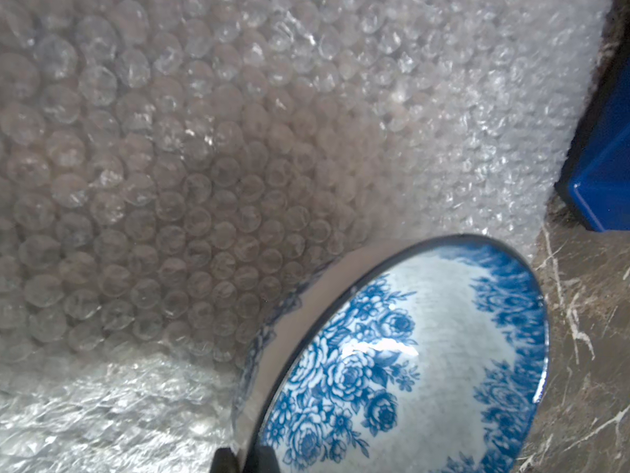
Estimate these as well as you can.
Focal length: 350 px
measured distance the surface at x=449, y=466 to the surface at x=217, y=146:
0.144 m
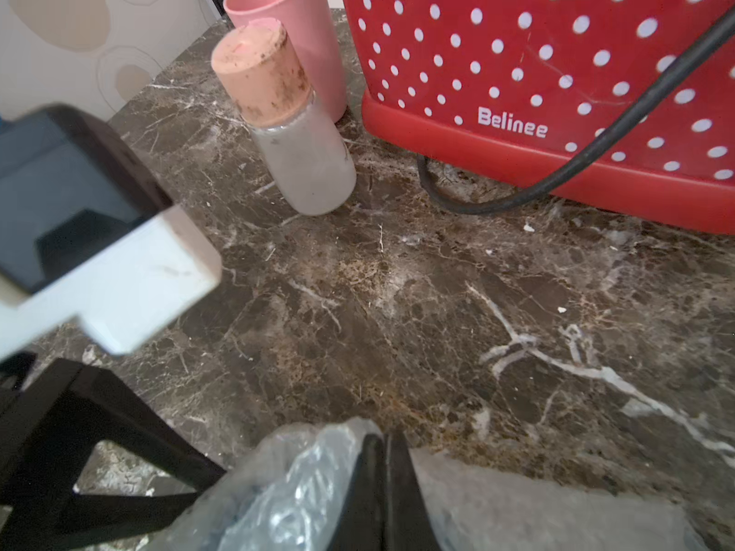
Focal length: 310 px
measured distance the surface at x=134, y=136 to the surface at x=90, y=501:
0.422 m
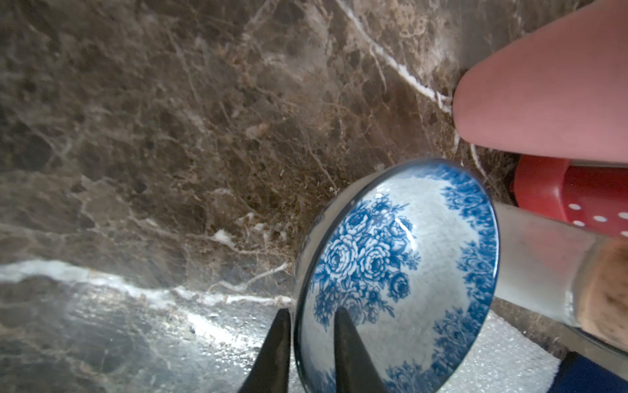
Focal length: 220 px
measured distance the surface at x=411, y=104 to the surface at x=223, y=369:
0.195 m
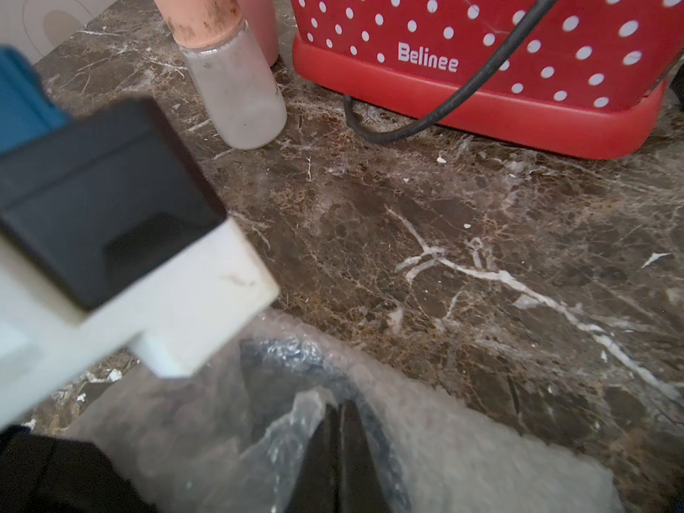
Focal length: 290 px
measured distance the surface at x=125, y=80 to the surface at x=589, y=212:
0.477 m
